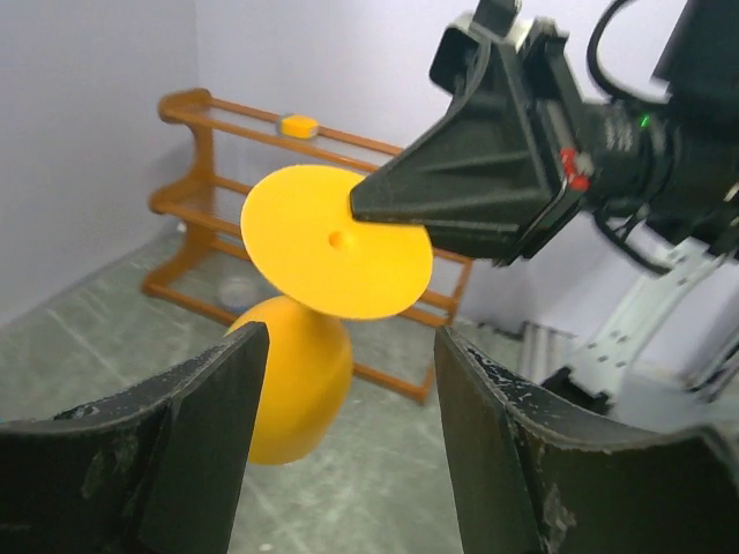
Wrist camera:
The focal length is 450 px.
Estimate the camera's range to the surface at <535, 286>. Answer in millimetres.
Roughly 801 millimetres.
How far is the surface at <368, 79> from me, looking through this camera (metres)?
I'd estimate 0.724 metres.
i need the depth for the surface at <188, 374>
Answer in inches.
That's 3.9 inches.
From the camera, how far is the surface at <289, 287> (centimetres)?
The depth is 14.9 centimetres.
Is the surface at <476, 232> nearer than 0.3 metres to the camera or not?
Yes.
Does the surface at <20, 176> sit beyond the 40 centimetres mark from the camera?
Yes.
